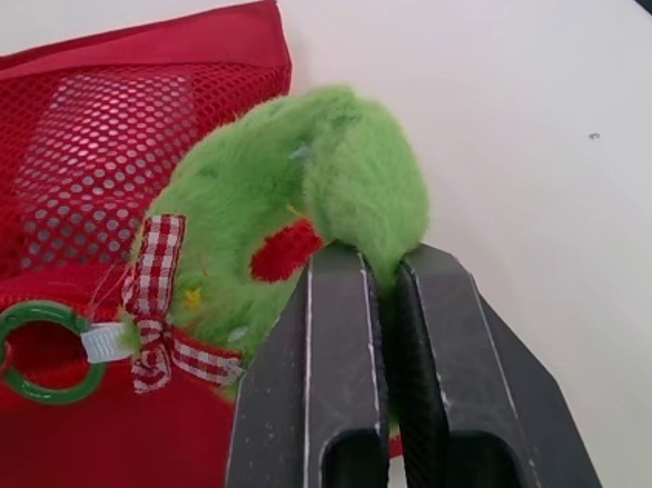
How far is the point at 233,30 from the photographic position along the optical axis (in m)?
0.242

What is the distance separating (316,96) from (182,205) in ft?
0.107

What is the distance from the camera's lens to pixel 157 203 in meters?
0.116

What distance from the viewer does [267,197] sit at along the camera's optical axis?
0.373 feet

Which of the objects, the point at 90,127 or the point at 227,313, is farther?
the point at 90,127

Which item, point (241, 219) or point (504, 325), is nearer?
point (504, 325)

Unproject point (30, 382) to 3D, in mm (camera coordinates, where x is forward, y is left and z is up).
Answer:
(117, 59, -28)

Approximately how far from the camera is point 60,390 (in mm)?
117

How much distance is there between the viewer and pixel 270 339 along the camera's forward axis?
2.75 inches

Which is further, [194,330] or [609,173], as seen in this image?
[609,173]

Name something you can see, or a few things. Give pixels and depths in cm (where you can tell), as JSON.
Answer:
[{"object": "zipper ring", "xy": [47, 350]}, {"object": "green plush charm", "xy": [309, 188], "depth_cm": 10.1}]

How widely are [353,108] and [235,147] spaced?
0.026 meters

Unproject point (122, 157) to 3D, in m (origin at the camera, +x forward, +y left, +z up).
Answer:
(0.182, 0.063, 0.027)

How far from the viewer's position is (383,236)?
86mm

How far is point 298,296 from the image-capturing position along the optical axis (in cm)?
7.6

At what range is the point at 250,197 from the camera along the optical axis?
0.113 m

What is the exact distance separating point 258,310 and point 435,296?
1.59 inches

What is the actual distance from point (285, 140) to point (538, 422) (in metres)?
0.068
